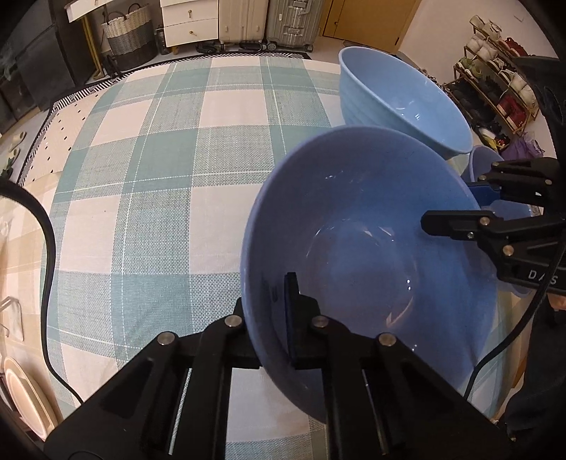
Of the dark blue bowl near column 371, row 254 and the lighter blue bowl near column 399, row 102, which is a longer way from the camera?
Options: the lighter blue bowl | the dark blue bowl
the lighter blue bowl
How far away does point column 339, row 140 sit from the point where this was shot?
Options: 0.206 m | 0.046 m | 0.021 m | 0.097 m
0.097 m
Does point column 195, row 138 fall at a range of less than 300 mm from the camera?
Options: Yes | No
Yes
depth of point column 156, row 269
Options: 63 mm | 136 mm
136 mm
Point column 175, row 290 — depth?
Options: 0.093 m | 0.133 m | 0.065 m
0.133 m
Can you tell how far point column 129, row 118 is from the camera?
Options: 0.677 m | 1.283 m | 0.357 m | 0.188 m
0.188 m
